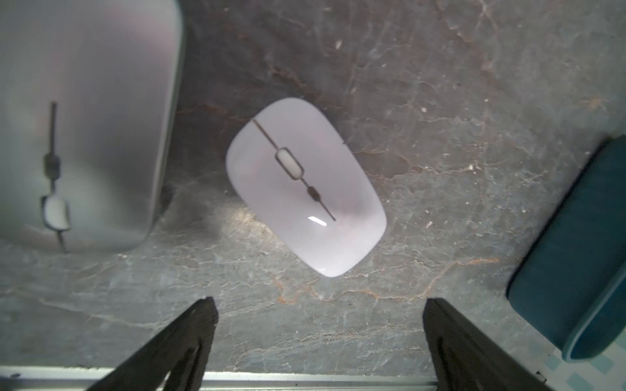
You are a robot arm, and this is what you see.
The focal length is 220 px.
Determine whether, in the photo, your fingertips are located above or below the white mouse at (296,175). Below.
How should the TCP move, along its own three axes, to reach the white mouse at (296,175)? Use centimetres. 0.9 centimeters left, then 4.6 centimeters up, then 3.4 centimeters forward.
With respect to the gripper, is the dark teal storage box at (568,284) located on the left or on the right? Right.
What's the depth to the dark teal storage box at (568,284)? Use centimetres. About 21.8 centimeters.
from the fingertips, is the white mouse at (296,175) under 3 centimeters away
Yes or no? No.
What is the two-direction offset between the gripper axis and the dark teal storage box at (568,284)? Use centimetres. 25.2 centimeters right, then 9.0 centimeters down.
